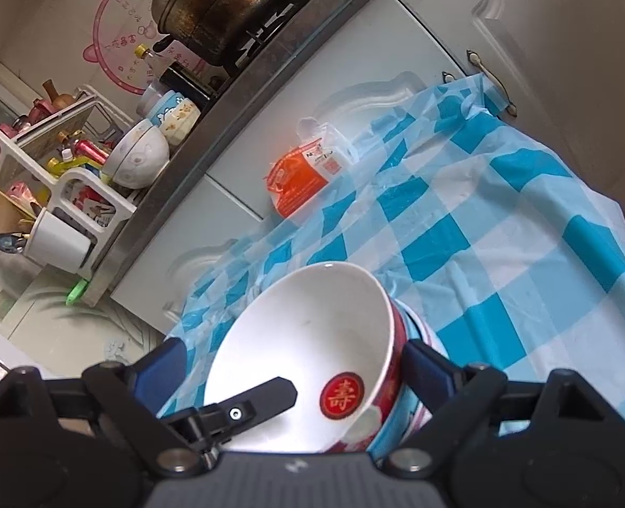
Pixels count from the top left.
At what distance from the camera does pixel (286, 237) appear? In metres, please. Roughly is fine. 0.56 m
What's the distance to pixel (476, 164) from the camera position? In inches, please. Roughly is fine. 12 in
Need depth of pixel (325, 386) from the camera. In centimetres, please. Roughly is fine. 19 cm
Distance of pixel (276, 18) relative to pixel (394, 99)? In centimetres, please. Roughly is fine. 35 cm
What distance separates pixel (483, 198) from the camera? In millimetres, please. 296 mm
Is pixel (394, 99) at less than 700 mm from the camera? yes
